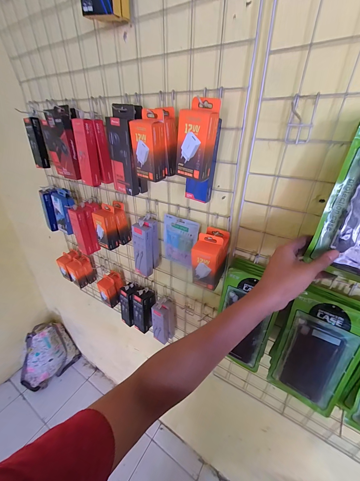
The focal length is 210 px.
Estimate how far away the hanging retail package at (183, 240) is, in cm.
53.8
